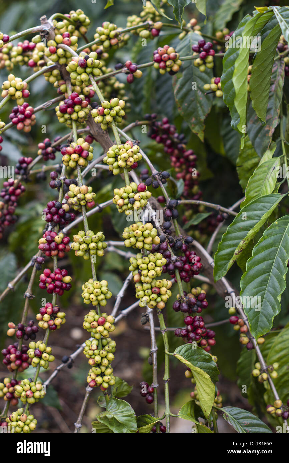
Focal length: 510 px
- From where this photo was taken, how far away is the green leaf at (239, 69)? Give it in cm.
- Roughly 66.2cm.
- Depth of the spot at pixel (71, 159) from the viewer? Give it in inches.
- About 28.0in from the camera.
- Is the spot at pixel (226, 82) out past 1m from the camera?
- no
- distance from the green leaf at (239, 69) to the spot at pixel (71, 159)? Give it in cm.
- I get 25.7cm.
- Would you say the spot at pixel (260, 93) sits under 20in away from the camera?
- no
